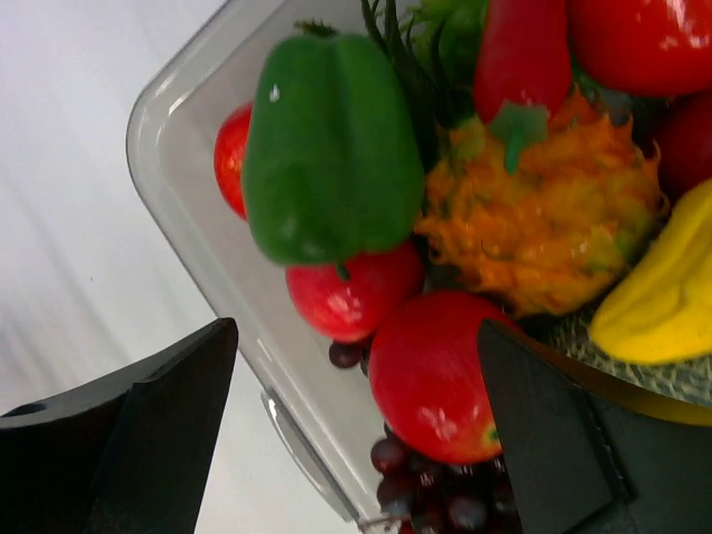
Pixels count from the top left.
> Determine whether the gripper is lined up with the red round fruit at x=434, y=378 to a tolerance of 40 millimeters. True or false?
false
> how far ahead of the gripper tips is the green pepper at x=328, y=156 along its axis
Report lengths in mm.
Measured along the approach axis, the fingertips are short of the green pepper at x=328, y=156 by 52 millimeters.
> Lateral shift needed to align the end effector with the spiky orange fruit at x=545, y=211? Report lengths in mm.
Compared with the fingertips, the spiky orange fruit at x=545, y=211 sits off to the side by 72 millimeters right.
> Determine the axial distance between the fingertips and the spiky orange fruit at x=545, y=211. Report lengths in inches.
The approach depth from the fingertips to the spiky orange fruit at x=545, y=211 is about 1.7 inches.
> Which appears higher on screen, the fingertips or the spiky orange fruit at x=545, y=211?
The spiky orange fruit at x=545, y=211 is higher in the 2D image.
